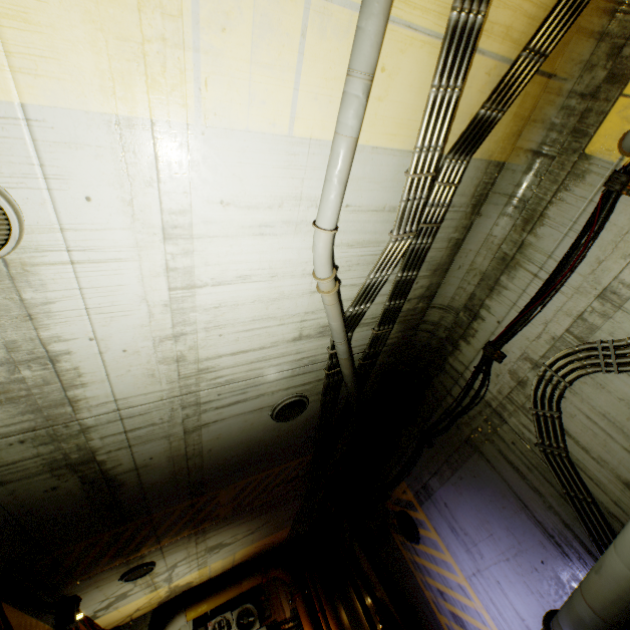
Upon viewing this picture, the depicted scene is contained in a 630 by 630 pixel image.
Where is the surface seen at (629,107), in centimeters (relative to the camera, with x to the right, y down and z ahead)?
(378, -249, 384)

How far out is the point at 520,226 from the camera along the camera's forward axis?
5126mm

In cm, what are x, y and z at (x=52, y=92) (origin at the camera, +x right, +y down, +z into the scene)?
(-188, -159, 230)

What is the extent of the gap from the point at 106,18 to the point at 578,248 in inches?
225

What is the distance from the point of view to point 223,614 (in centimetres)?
1145

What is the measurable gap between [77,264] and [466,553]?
8.99 meters

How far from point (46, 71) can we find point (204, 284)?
2167 millimetres

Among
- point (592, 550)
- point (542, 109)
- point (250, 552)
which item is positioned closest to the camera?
point (542, 109)

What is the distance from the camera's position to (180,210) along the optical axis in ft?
10.5

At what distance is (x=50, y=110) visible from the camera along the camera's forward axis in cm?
235

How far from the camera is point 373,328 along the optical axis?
608 cm

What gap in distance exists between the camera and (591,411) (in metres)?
4.63

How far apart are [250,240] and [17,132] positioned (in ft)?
6.71

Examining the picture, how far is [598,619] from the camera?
3.84 meters

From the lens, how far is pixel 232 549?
36.7ft

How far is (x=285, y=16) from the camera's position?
8.48 ft

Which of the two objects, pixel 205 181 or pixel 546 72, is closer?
pixel 205 181

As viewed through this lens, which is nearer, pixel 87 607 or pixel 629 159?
pixel 629 159

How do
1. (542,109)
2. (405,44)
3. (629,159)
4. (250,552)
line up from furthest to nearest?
1. (250,552)
2. (542,109)
3. (629,159)
4. (405,44)

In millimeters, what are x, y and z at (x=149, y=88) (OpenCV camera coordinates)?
(-1292, -1772, 2509)

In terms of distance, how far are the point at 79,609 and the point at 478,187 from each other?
1370 centimetres

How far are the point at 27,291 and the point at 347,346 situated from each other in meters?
4.27

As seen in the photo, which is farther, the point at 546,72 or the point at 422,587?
the point at 422,587
